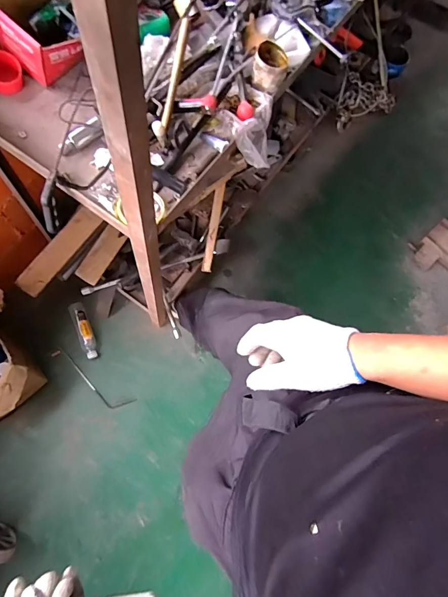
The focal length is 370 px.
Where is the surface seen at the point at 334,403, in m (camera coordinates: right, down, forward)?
(0.121, 0.115, 0.404)

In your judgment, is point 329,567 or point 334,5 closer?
point 329,567

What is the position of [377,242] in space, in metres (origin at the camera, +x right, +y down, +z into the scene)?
(0.661, -0.240, 1.588)

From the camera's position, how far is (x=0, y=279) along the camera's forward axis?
125.3 cm

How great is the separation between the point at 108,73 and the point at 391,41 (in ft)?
6.692

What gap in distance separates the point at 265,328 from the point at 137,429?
97.4 cm

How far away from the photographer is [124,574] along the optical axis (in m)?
1.157

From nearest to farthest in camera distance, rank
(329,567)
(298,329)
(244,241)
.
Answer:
(329,567), (298,329), (244,241)

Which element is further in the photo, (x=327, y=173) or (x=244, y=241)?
(x=327, y=173)

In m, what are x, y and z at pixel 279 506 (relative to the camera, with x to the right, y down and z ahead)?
(0.047, 0.176, 0.312)

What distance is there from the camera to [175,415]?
1.324 meters

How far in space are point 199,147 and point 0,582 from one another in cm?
137.6

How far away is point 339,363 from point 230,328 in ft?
1.319

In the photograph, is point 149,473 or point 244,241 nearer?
point 149,473

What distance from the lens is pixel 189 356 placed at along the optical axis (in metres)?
1.386

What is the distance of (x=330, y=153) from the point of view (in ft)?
5.522

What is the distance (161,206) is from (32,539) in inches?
44.66

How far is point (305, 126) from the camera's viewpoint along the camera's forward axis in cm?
153.2

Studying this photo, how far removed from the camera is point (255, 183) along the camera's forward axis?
4.928 feet

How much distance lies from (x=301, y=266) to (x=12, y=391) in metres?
1.146

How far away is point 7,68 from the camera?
74.2cm

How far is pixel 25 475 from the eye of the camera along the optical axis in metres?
1.220

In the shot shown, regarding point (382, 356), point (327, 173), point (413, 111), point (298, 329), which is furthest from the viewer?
point (413, 111)
